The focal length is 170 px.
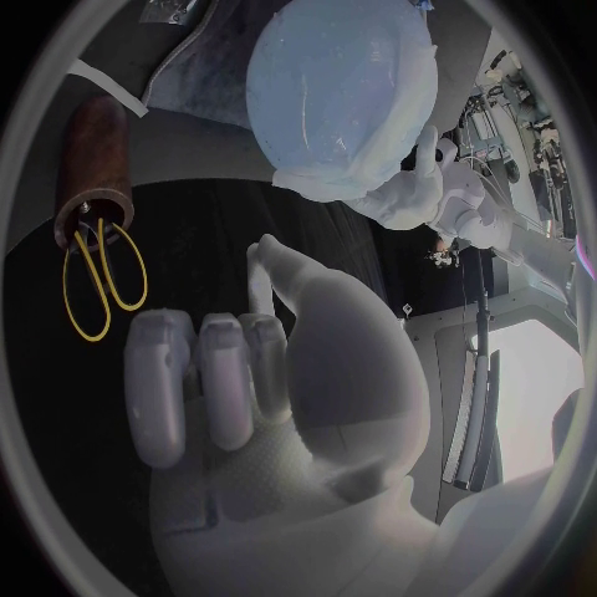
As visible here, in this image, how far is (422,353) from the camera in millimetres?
1690

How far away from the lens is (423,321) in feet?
6.94

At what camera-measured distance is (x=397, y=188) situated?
0.689 feet

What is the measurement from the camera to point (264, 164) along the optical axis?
0.35 meters

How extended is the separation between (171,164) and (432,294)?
117.16 inches

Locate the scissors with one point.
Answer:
[103,280]

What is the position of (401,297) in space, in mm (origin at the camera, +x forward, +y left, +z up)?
(2394, -1733, 4)

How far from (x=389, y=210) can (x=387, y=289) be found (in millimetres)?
2667

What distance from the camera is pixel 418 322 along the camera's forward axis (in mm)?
2163

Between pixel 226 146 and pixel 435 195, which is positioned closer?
pixel 435 195

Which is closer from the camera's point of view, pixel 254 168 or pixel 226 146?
pixel 226 146

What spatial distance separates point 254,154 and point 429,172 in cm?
31.2

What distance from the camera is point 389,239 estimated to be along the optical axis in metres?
2.27

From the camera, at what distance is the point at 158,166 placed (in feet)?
0.61

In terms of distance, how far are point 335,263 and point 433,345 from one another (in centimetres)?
165.6

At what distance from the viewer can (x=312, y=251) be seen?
3.379ft

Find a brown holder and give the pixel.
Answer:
[93,154]

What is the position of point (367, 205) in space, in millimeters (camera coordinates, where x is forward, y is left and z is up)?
(229, -113, 114)

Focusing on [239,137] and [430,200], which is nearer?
[430,200]
